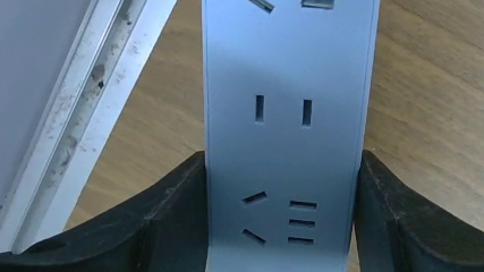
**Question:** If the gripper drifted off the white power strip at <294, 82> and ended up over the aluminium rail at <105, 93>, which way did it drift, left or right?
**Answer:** left

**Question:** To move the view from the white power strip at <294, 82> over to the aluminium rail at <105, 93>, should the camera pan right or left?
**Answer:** left

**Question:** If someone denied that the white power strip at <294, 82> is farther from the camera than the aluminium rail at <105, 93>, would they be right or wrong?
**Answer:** right

